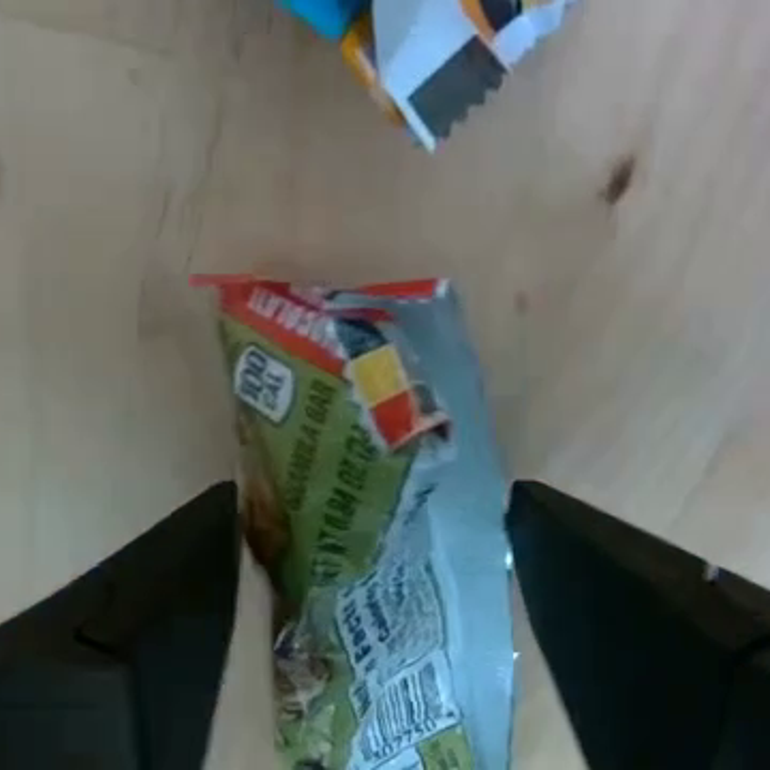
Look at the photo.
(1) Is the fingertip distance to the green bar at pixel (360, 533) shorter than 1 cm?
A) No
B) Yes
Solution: A) No
